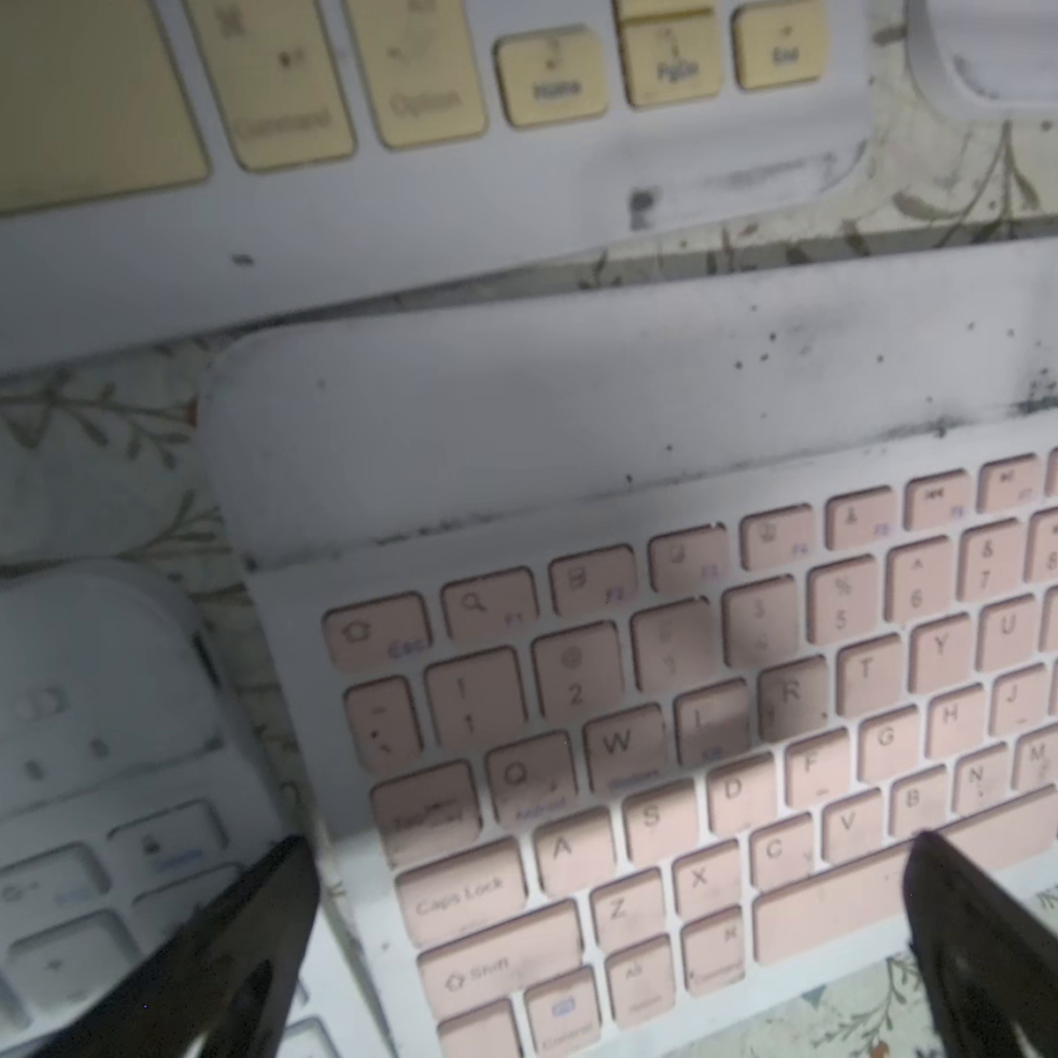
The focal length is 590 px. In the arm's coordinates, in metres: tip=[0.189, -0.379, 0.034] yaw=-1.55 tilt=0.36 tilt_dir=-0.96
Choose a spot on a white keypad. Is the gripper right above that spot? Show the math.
White keypad: at (70, 964)
Spot straight below the gripper: (581, 796)
Gap right in the image ≈ -0.084 m
Gap up in the image ≈ -0.014 m
Image right, in the arm's axes = (cos(yaw), sin(yaw)) = (cos(-1.55), sin(-1.55)) = (0.021, -1.000)
Image up, in the arm's axes = (-sin(yaw), cos(yaw)) = (1.000, 0.021)
Move = gap right × image right + gap up × image up = -0.084 × (0.021, -1.000) + (-0.014) × (1.000, 0.021) = (-0.016, 0.084) m
New position = tip + move = (0.189, -0.379) + (-0.016, 0.084) = (0.173, -0.295) m
Distance to move = √((-0.016)² + 0.084²) = 0.086 m
Lined up (within 0.02 m)? 0.086 ≥ 0.02, so no
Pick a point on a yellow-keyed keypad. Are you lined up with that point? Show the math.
Yellow-keyed keypad: at (264, 38)
Spot straight below the gripper: (581, 796)
Gap right in the image ≈ -0.036 m
Gap up in the image ≈ 0.107 m
Image right, in the arm's axes = (cos(yaw), sin(yaw)) = (cos(-1.55), sin(-1.55)) = (0.021, -1.000)
Image up, in the arm's axes = (-sin(yaw), cos(yaw)) = (1.000, 0.021)
Move = gap right × image right + gap up × image up = -0.036 × (0.021, -1.000) + 0.107 × (1.000, 0.021) = (0.106, 0.038) m
New position = tip + move = (0.189, -0.379) + (0.106, 0.038) = (0.295, -0.341) m
Distance to move = √(0.106² + 0.038²) = 0.113 m
Lined up (within 0.02 m)? 0.113 ≥ 0.02, so no
